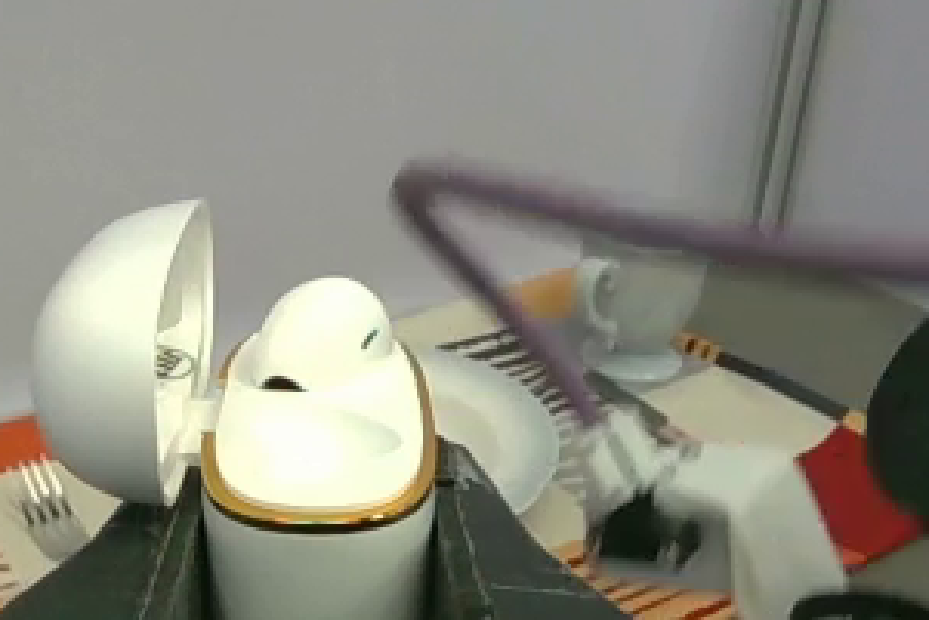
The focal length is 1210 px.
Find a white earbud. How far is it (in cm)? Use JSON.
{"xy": [322, 334], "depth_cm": 12.8}
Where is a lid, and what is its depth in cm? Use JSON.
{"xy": [124, 334], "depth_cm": 10.4}
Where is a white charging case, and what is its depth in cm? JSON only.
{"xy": [316, 473], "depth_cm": 10.9}
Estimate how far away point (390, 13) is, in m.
0.78
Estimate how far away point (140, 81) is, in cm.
71.1
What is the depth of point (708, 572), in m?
0.29
